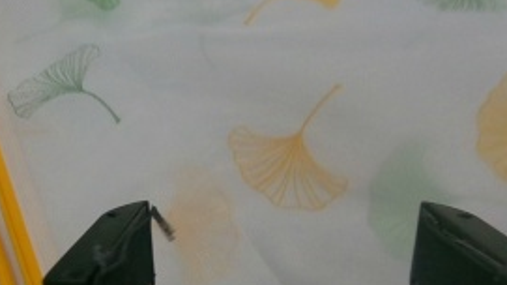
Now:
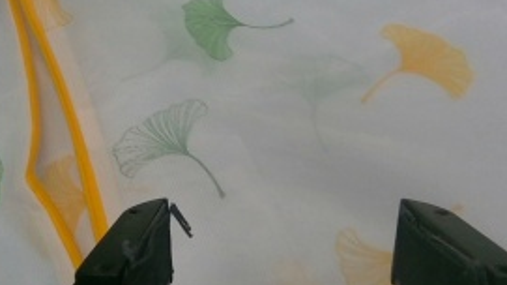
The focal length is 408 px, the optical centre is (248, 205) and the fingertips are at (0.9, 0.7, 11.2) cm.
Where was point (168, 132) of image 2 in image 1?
[64, 77]
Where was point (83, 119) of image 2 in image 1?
out of view
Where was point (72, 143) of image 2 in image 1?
out of view
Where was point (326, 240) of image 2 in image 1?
[219, 139]
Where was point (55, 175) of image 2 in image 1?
out of view
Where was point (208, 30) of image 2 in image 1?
out of view
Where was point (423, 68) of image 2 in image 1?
out of view
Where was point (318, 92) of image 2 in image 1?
[204, 23]
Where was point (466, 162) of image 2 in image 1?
[344, 54]
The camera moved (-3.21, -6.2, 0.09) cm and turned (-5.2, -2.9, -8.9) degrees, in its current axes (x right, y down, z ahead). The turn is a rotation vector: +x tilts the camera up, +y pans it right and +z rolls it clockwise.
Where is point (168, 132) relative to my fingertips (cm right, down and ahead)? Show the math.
In image 1: (64, 77)
Lens distortion: small
Without the rotation = (64, 77) rotated by (5.2, 2.9, 8.9) degrees = (107, 12)
Disparity in y = 12 − 132 = -120 px
Pixels from centre = 12 − 205 = -193 px
Depth = (focal length × move down − pixels from centre × move ahead) / disparity = (408 × (-6.2) − (-193) × 0.09) / (-120) = (-2529.6 − (-17.37)) / (-120) = -2512.23 / (-120) = 20.9 cm
Right of the camera = (x − centre x) × depth / focal length = (168 − 248) × 20.9 / 408 = -4.1 cm
Down from the camera = (y − centre y) × depth / focal length = (132 − 205) × 20.9 / 408 = -3.7 cm
Offset = (right, down, depth) − fingertips = (-4.1, -3.7, 20.9) − (0.9, 0.7, 11.2) = (-5.0, -4.4, 9.7) cm
Would the fingertips close on that exact spot? no
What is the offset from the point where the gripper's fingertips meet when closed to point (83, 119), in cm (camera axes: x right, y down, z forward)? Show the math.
In image 1: out of view, so can't triangulate
Depth ≈ 21.2 cm
Right of the camera = (x − centre x) × depth / focal length = (83 − 248) × 21.2 / 408 = -8.6 cm
Down from the camera = (y − centre y) × depth / focal length = (119 − 205) × 21.2 / 408 = -4.5 cm
Offset = (right, down, depth) − fingertips = (-8.6, -4.5, 21.2) − (0.9, 0.7, 11.2) = (-9.5, -5.2, 10.0) cm
Would the fingertips close on that exact spot? no
